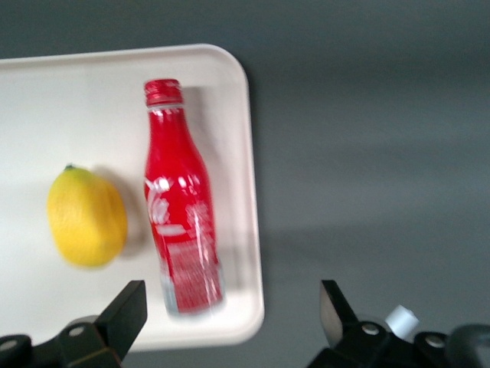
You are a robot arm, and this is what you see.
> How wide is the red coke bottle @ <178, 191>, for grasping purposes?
It measures about 1.8 in.
